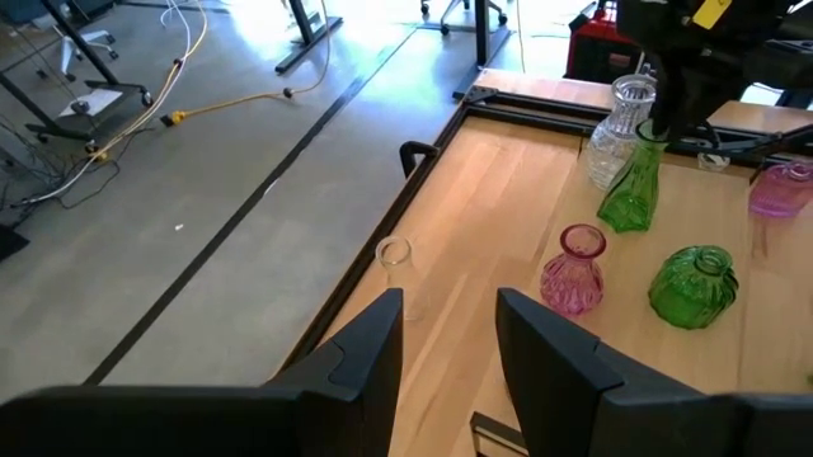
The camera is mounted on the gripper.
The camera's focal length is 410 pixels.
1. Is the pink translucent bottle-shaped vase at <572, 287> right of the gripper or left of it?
The answer is right.
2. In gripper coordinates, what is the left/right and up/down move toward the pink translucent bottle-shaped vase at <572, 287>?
It's 5.6 inches right and 5.0 inches down.
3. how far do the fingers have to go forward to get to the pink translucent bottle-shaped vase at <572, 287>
9.9 inches along the approach axis.
